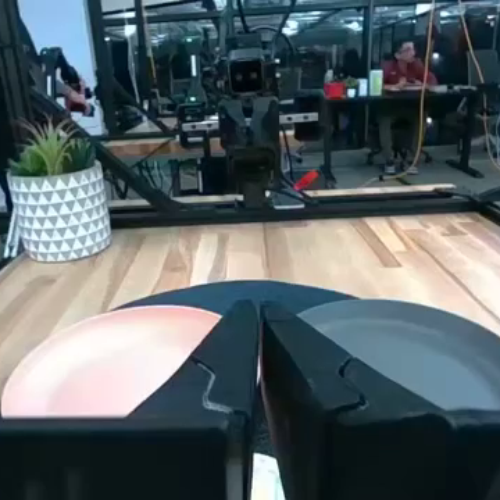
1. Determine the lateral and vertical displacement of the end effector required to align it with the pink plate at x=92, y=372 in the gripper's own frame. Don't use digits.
Left: one hundred twenty-one millimetres; down: one hundred seventy-eight millimetres.
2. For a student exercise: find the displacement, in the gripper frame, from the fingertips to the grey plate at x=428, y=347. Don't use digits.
Right: one hundred sixty-nine millimetres; down: one hundred sixty-two millimetres; forward: two hundred forty-two millimetres.
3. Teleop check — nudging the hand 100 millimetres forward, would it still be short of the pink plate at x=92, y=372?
Yep.
